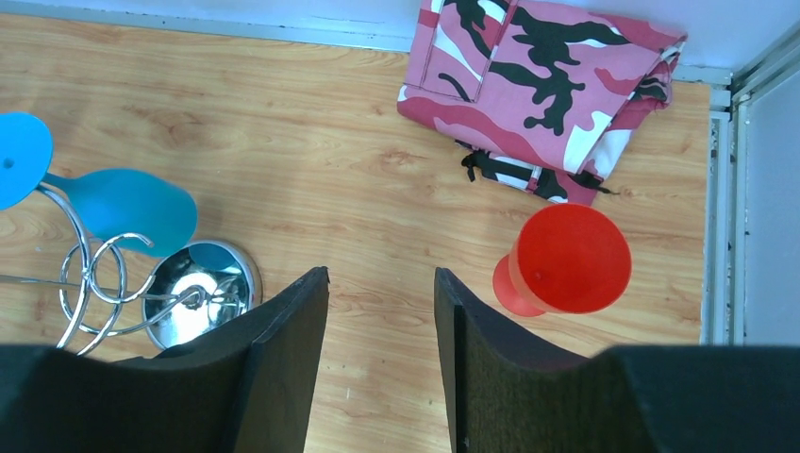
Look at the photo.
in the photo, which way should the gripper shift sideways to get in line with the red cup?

right

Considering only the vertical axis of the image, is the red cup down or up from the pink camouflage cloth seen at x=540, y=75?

down

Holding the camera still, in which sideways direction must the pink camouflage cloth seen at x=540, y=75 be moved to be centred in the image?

left

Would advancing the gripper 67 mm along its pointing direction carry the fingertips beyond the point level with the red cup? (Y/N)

N

